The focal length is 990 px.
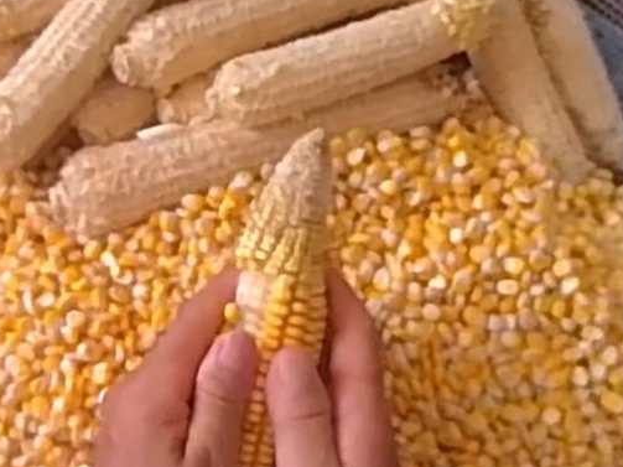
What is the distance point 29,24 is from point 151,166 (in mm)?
100

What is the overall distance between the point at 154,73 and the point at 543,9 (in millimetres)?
219

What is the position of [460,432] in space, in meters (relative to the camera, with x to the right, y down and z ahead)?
(0.074, 0.101, 0.508)

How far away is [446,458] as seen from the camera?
503 mm

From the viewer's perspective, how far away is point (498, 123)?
569 mm

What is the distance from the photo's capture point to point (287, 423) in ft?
1.35

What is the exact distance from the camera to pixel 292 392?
412mm

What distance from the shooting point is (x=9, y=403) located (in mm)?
488

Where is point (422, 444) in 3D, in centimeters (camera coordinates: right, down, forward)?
(5.6, 10.7, 50.6)

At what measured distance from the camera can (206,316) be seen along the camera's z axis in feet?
1.41

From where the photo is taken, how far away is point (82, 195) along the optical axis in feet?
1.65

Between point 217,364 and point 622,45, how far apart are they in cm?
32.6

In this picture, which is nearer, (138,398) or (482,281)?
(138,398)

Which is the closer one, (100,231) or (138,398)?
(138,398)

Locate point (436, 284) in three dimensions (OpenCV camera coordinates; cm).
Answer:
(6.4, 2.7, 52.7)

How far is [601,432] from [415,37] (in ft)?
0.72

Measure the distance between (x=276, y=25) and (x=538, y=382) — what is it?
0.23 m

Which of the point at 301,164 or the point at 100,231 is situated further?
the point at 100,231

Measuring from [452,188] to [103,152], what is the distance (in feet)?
0.61

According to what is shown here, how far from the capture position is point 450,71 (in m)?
0.55

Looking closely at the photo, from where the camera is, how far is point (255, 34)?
0.53 meters
